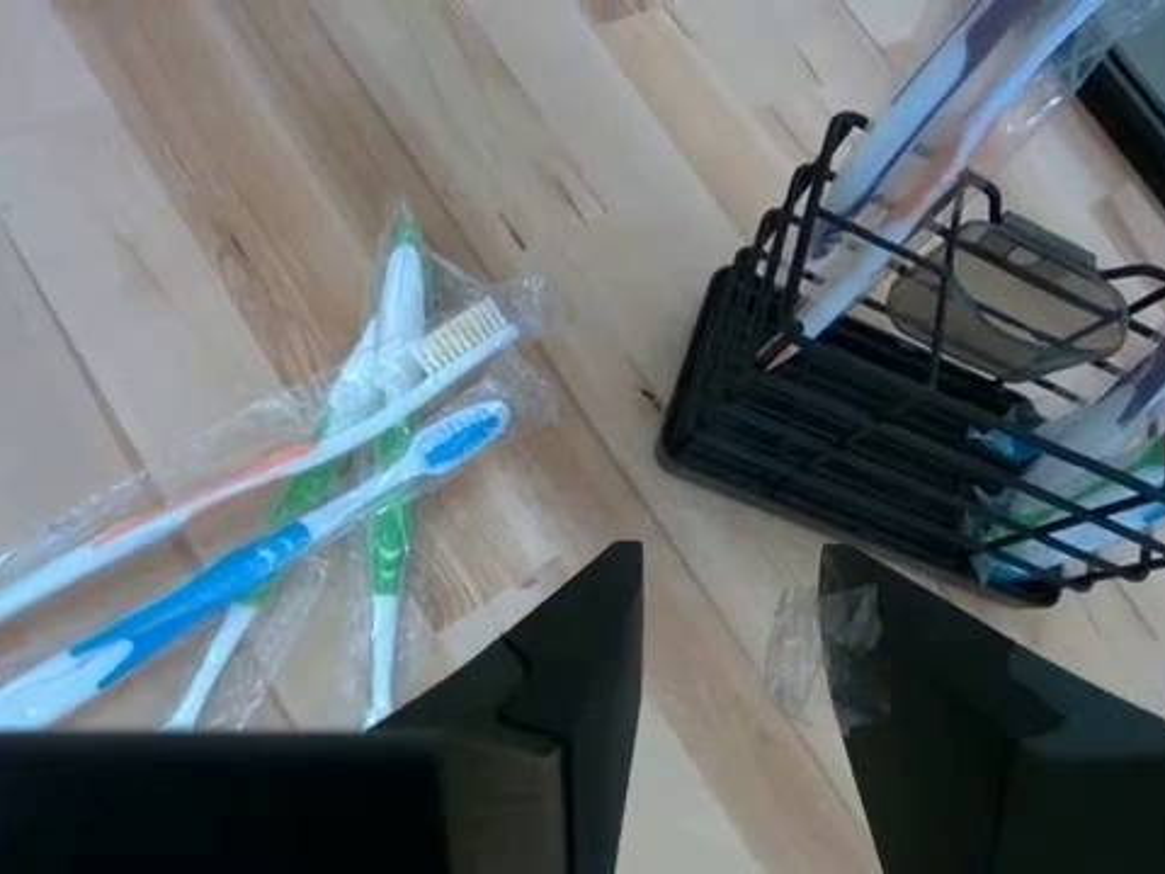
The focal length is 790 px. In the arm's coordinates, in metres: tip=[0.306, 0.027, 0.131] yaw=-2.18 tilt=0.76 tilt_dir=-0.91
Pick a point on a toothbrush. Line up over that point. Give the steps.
Toothbrush: at (100, 663)
Going straight down, the gripper lands at: (564, 666)
Error right in the picture ≈ -0.121 m
Error up in the picture ≈ -0.004 m
Picture right, in the arm's axes = (cos(yaw), sin(yaw)) = (cos(-2.18), sin(-2.18)) = (-0.572, -0.820)
Picture up, in the arm's axes = (-sin(yaw), cos(yaw)) = (0.820, -0.572)
Move = error right × picture right + error up × picture up = -0.121 × (-0.572, -0.820) + (-0.004) × (0.820, -0.572) = (0.066, 0.102) m
Target = tip + move = (0.306, 0.027) + (0.066, 0.102) = (0.372, 0.129) m
Length of the move = √(0.066² + 0.102²) = 0.121 m
Lined up before the move (within 0.02 m)? 0.121 ≥ 0.02, so no
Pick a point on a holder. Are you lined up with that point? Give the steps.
Holder: at (794, 438)
Going straight down, the gripper lands at: (564, 666)
Error right in the picture ≈ 0.058 m
Error up in the picture ≈ 0.062 m
Picture right, in the arm's axes = (cos(yaw), sin(yaw)) = (cos(-2.18), sin(-2.18)) = (-0.572, -0.820)
Picture up, in the arm's axes = (-sin(yaw), cos(yaw)) = (0.820, -0.572)
Move = error right × picture right + error up × picture up = 0.058 × (-0.572, -0.820) + 0.062 × (0.820, -0.572) = (0.018, -0.083) m
Target = tip + move = (0.306, 0.027) + (0.018, -0.083) = (0.324, -0.056) m
Length of the move = √(0.018² + (-0.083)²) = 0.085 m
Lined up (within 0.02 m)? 0.085 ≥ 0.02, so no
